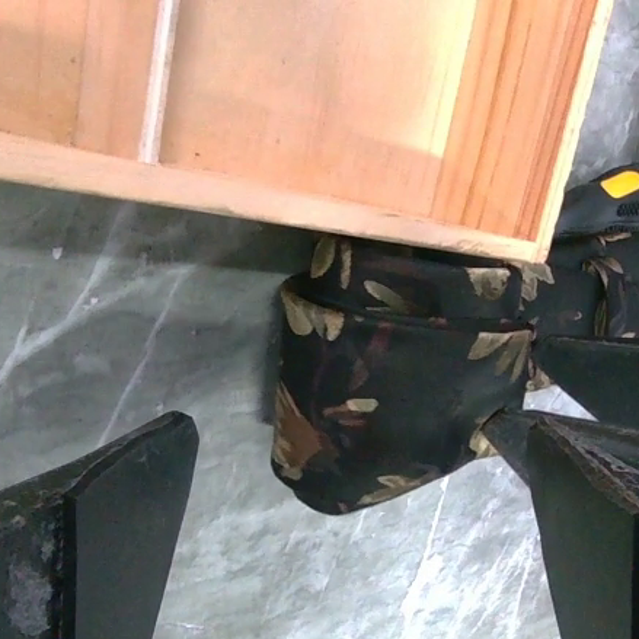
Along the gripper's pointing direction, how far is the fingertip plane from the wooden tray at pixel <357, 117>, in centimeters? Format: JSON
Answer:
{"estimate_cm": 8.6}
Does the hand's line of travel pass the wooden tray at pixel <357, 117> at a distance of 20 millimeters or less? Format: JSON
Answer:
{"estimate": false}
